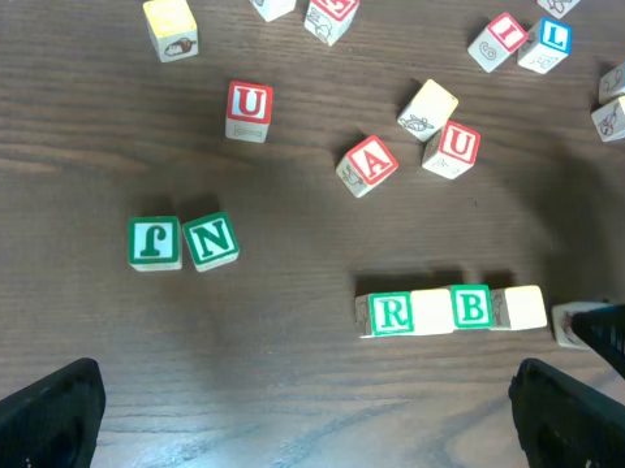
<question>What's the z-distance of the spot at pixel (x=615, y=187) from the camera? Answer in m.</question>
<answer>~0.387 meters</answer>
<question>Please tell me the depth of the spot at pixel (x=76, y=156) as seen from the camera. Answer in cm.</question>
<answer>~28.9 centimeters</answer>
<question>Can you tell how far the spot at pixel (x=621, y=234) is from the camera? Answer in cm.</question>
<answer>~37.7 centimeters</answer>
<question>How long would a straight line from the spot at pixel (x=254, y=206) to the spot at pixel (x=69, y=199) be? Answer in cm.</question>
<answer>~12.5 centimeters</answer>
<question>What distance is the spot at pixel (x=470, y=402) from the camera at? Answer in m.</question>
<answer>~0.313 meters</answer>
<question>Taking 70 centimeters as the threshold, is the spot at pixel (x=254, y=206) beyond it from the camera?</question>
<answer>nope</answer>
